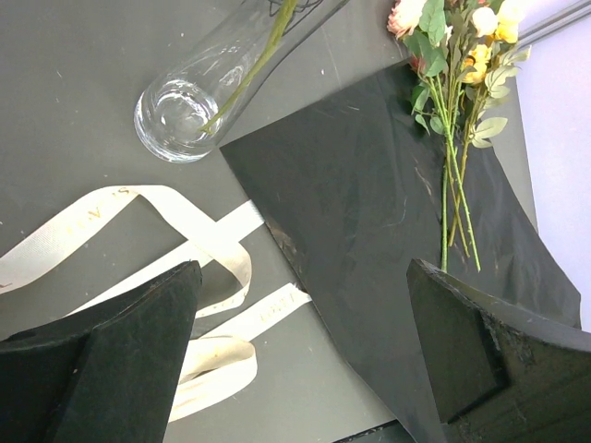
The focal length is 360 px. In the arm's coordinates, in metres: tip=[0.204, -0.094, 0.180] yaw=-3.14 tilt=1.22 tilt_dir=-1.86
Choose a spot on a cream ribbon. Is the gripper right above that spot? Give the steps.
Cream ribbon: at (223, 354)
Spot straight below the gripper: (172, 288)
Error right in the image ~ 0.044 m
Error up in the image ~ -0.051 m
Image right, in the arm's axes = (cos(yaw), sin(yaw)) = (cos(-3.14), sin(-3.14)) = (-1.000, -0.002)
Image up, in the arm's axes = (-sin(yaw), cos(yaw)) = (0.002, -1.000)
Move = error right * image right + error up * image up = 0.044 * (-1.000, -0.002) + (-0.051) * (0.002, -1.000) = (-0.044, 0.051) m
Goal = tip + move = (0.204, -0.094) + (-0.044, 0.051) = (0.160, -0.043) m
Length of the move = sqrt((-0.044)**2 + 0.051**2) = 0.067 m
Lined up (within 0.02 m)? 0.067 >= 0.02, so no
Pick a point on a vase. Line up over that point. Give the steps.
Vase: at (181, 101)
Spot straight below the gripper: (172, 288)
Error right in the image ~ -0.010 m (measured in the arm's xy plane; from this camera angle, the point appears right of the landing spot)
Error up in the image ~ 0.155 m
Image right, in the arm's axes = (cos(yaw), sin(yaw)) = (cos(-3.14), sin(-3.14)) = (-1.000, -0.002)
Image up, in the arm's axes = (-sin(yaw), cos(yaw)) = (0.002, -1.000)
Move = error right * image right + error up * image up = -0.010 * (-1.000, -0.002) + 0.155 * (0.002, -1.000) = (0.010, -0.155) m
Goal = tip + move = (0.204, -0.094) + (0.010, -0.155) = (0.214, -0.249) m
Length of the move = sqrt(0.010**2 + (-0.155)**2) = 0.155 m
Lined up already (within 0.02 m)? 0.155 >= 0.02, so no
